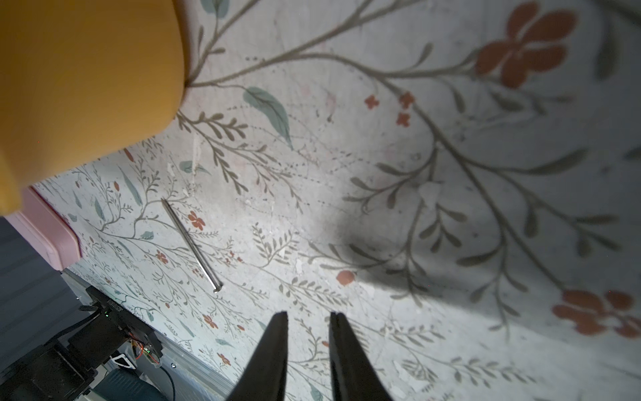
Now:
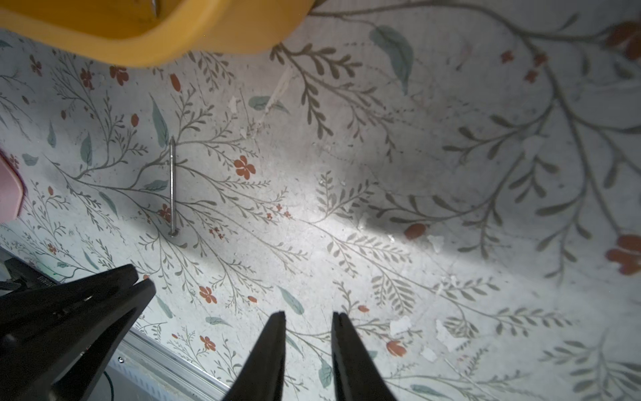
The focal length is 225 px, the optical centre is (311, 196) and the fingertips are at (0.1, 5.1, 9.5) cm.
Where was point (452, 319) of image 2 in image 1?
[408, 362]
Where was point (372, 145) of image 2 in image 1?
[282, 198]
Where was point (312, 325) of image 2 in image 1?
[292, 354]
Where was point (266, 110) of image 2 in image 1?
[194, 172]
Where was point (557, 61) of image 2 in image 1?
[425, 100]
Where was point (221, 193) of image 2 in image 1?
[189, 241]
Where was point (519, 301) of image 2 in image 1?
[470, 352]
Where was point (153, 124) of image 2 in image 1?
[128, 188]
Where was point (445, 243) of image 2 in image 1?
[377, 289]
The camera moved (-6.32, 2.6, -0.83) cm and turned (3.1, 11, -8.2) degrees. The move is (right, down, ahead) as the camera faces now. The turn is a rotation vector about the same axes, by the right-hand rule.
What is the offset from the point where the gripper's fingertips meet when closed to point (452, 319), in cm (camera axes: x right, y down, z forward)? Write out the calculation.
In image 1: (408, 362)
Lens distortion: small
Without the rotation = (408, 362) rotated by (-3.1, -11, 8.2) degrees = (339, 381)
Parallax in x = 339 - 452 = -113 px
Pixels from centre = 339 - 311 = 28 px
Depth = (focal length × move right - pixels from centre × move ahead) / parallax = (225 × (-6.32) - 28 × (-0.83)) / (-113) = (-1422 - (-23.24)) / (-113) = -1398.76 / (-113) = 12.4 cm
Right of the camera ≈ 7.8 cm
Down from the camera ≈ 6.4 cm
Offset = (right, down, depth) - fingertips = (7.8, 6.4, 12.4) - (0.1, 5.1, 9.5) = (7.7, 1.3, 2.9) cm
Between the fingers? no
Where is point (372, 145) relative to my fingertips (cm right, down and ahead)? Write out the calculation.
In image 1: (282, 198)
Lens distortion: small
Without the rotation = (282, 198) rotated by (-3.1, -11, 8.2) degrees = (236, 203)
Parallax in x = 236 - 372 = -136 px
Pixels from centre = 236 - 311 = -75 px
Depth = (focal length × move right - pixels from centre × move ahead) / parallax = (225 × (-6.32) - (-75) × (-0.83)) / (-136) = (-1422 - 62.25) / (-136) = -1484.25 / (-136) = 10.9 cm
Right of the camera ≈ 3.0 cm
Down from the camera ≈ -2.3 cm
Offset = (right, down, depth) - fingertips = (3.0, -2.3, 10.9) - (0.1, 5.1, 9.5) = (2.9, -7.4, 1.4) cm
Between the fingers? no
